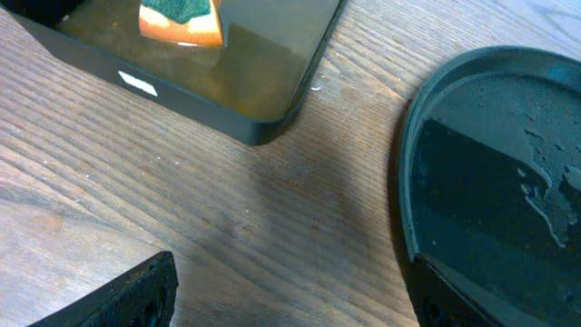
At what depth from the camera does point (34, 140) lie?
0.571ft

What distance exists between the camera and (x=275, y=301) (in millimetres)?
167

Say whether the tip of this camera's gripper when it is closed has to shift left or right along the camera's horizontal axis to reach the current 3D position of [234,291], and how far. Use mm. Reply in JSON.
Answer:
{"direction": "left", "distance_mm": 32}

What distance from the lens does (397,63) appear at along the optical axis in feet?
0.88

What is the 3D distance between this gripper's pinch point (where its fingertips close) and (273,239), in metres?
0.09

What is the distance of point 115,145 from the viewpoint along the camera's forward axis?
18.3cm

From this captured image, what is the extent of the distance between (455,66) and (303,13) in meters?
0.14

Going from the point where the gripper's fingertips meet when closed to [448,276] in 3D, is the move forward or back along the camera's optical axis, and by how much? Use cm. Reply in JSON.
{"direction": "back", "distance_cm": 2.0}

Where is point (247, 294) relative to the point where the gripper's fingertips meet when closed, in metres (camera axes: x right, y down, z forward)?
(-0.025, 0.040, 0.070)

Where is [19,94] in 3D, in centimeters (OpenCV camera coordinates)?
(-17.2, -4.4, 18.3)

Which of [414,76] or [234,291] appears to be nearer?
[234,291]

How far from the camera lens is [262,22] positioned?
24.9 centimetres

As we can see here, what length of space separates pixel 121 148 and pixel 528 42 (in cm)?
42.1

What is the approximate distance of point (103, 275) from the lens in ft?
0.51

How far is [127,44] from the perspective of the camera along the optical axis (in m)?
0.21

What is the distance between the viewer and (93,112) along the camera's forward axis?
0.19 meters

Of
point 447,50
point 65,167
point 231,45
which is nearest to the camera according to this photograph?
point 65,167

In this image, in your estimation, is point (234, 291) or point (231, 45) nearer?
point (234, 291)

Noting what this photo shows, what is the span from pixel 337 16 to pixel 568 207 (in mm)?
253

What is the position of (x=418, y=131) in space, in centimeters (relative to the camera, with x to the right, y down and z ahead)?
(10.1, -2.6, 23.6)

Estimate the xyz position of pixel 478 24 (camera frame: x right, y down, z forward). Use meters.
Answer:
(0.205, -0.154, 0.322)

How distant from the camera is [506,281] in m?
0.20

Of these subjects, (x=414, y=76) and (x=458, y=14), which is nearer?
(x=414, y=76)

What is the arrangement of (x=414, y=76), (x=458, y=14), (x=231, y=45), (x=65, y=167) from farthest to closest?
(x=458, y=14) > (x=414, y=76) > (x=231, y=45) > (x=65, y=167)

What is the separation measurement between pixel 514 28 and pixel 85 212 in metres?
0.45

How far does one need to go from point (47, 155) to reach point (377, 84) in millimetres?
241

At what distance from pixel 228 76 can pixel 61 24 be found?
120mm
